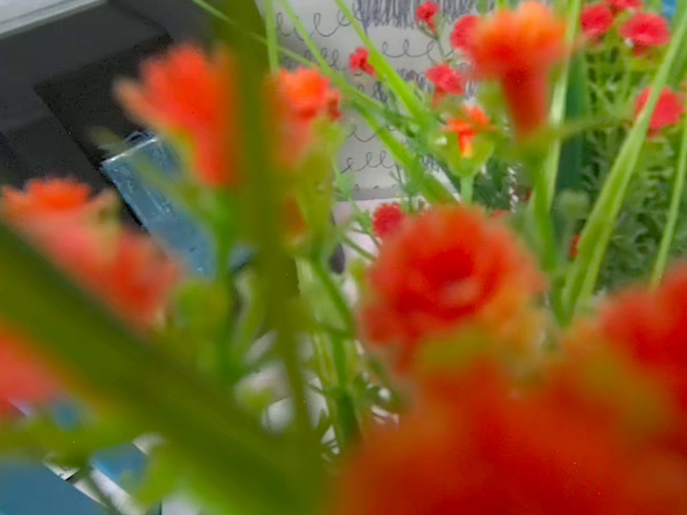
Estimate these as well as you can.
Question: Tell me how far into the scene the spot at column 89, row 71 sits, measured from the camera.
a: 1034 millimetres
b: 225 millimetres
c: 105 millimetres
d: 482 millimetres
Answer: b: 225 millimetres

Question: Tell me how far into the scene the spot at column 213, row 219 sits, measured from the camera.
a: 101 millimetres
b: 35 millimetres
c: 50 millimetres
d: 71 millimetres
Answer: d: 71 millimetres

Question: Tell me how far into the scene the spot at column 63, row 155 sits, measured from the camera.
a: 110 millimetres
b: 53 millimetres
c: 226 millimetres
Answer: c: 226 millimetres

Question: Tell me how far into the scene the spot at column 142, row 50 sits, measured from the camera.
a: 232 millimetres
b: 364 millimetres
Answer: a: 232 millimetres

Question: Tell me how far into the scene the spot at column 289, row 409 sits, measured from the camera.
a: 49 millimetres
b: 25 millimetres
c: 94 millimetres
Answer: a: 49 millimetres

